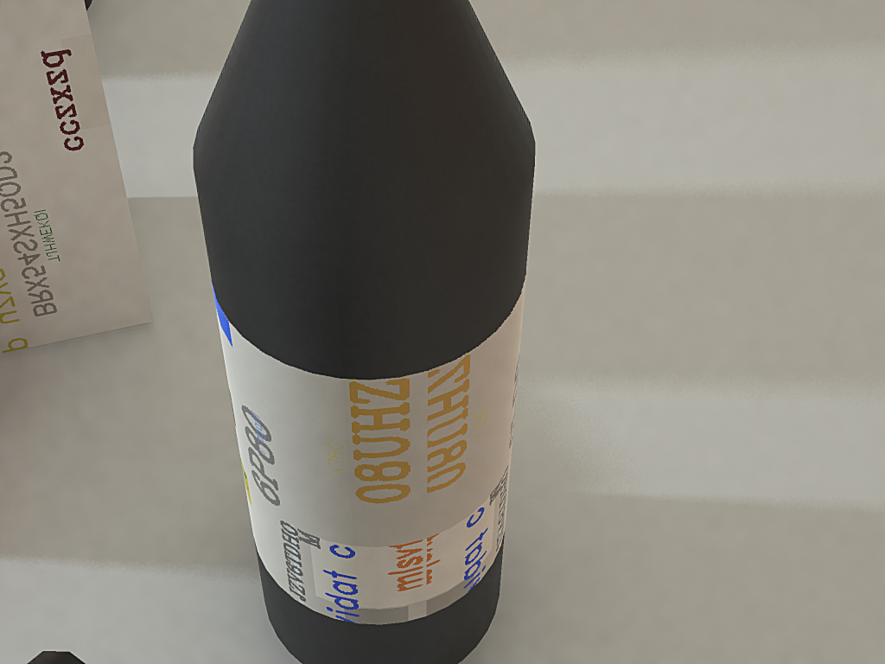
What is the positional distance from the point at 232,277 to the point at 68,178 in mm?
176

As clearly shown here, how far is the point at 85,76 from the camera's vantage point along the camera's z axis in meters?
0.435

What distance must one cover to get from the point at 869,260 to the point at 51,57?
0.316 m

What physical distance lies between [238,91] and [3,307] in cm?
24.2

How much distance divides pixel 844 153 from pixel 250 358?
13.74 inches

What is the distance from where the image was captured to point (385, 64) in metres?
0.270

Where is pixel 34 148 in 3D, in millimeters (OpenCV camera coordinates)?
(-131, -59, 449)

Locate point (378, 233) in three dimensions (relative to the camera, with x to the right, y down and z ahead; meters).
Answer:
(-0.013, -0.020, 0.284)

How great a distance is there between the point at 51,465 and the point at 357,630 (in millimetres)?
141

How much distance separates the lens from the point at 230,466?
0.482 meters

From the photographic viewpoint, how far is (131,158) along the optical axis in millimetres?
583

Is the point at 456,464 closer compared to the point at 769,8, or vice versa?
the point at 456,464

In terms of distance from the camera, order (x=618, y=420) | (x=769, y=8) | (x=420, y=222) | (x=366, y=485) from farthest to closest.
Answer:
(x=769, y=8), (x=618, y=420), (x=366, y=485), (x=420, y=222)

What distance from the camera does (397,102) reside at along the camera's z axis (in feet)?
0.897

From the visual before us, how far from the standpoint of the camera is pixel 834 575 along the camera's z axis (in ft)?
1.497

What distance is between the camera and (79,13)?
0.418 meters

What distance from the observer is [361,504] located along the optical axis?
1.155 feet

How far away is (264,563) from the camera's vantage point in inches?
16.11

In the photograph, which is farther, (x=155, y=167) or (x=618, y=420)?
(x=155, y=167)

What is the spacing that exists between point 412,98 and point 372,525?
0.420 ft

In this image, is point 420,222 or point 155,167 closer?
point 420,222

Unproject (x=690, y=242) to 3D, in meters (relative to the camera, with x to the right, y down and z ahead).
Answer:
(0.098, -0.035, 0.555)

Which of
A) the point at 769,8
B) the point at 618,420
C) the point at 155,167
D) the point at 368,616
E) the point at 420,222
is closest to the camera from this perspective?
the point at 420,222
